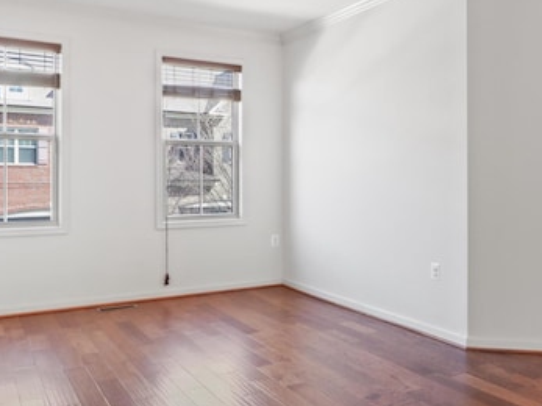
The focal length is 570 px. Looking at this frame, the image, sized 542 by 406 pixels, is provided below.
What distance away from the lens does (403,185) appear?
173 inches

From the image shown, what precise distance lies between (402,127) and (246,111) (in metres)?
2.12

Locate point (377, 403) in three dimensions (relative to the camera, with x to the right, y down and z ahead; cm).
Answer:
(56, 105, 294)

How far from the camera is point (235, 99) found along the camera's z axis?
5.99m

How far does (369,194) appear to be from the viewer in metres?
4.83

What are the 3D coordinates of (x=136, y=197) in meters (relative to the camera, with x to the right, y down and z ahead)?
(-1.23, -0.06, 5.59)

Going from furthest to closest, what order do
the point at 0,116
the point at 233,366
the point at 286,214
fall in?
1. the point at 286,214
2. the point at 0,116
3. the point at 233,366

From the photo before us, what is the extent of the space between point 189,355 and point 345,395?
1283 millimetres

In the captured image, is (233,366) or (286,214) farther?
(286,214)

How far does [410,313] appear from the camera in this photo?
4343 millimetres

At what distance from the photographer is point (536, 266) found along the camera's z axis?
3581mm

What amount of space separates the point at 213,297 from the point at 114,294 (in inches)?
35.0

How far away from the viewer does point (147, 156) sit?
5.62 m

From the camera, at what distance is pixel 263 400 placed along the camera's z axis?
3.07 m

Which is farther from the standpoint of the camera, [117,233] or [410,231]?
[117,233]

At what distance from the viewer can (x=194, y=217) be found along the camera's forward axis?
19.2 ft

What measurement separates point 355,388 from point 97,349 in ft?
6.26

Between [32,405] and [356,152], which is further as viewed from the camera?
[356,152]

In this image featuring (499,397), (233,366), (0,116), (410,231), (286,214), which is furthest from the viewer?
(286,214)

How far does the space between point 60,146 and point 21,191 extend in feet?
1.64

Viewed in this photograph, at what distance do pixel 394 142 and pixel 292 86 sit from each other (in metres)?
1.83

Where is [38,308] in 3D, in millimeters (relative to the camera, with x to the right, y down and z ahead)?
(-1960, 901, 5261)

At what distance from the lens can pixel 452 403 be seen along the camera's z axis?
9.38ft
